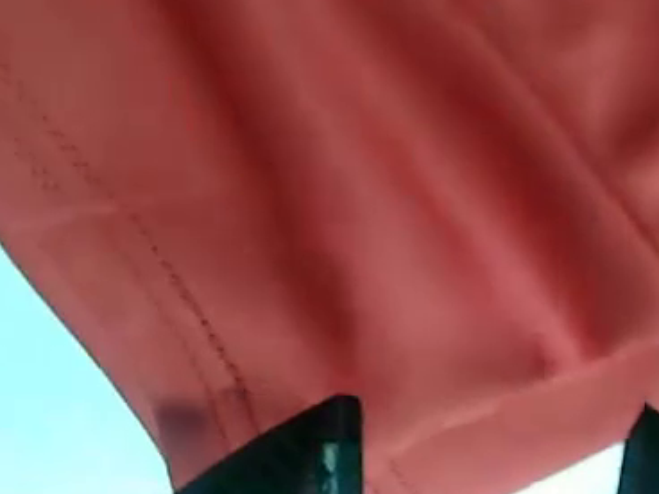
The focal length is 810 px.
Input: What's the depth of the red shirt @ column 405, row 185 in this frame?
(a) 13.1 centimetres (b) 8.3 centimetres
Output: a
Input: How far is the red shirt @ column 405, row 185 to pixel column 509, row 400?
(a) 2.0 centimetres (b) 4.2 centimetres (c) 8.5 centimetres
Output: b
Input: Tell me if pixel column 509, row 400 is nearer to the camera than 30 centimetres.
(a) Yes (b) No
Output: a
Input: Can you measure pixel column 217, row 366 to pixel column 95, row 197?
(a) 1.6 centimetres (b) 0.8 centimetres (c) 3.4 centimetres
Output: c
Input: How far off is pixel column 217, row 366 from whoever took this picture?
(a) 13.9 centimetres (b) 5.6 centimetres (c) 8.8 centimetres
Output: a
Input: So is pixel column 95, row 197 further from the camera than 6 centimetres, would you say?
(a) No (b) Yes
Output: b
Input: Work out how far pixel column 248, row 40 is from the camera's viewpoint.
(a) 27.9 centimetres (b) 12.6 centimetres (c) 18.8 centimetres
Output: b
